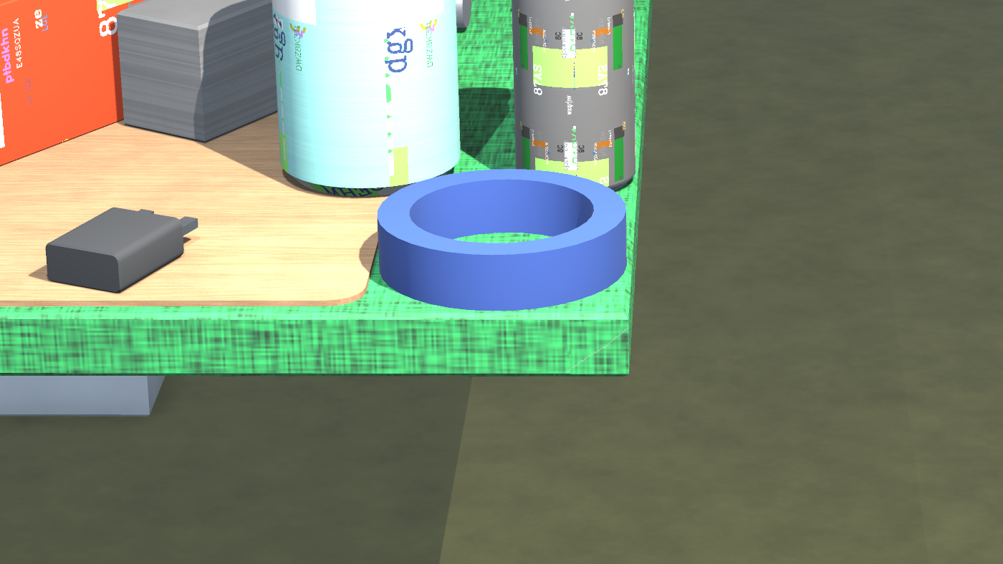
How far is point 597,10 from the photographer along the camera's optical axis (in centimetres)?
138.0

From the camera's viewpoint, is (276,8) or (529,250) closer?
(529,250)

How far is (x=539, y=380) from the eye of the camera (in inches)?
140.46

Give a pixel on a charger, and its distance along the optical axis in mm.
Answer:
(117, 249), 1311 mm

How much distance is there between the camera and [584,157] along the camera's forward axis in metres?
1.402

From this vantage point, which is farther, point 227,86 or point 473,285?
point 227,86

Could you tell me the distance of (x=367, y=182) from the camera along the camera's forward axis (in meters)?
1.405

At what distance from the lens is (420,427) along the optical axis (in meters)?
3.456

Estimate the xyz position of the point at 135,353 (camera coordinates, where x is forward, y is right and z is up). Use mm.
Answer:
(1304, -147, -29)

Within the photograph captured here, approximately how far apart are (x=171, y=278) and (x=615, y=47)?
8.62 inches

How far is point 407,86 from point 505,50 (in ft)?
0.750

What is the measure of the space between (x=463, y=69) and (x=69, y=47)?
0.209 m

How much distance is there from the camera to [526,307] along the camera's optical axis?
1292 millimetres

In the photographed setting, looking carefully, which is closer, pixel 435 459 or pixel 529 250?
pixel 529 250

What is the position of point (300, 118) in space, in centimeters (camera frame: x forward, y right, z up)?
(140.6, -8.7, 7.1)

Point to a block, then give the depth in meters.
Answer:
(197, 66), 1.472 meters

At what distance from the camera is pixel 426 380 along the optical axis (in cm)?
357.5

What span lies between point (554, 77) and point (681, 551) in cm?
181.3

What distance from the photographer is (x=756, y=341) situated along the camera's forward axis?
3.656 meters
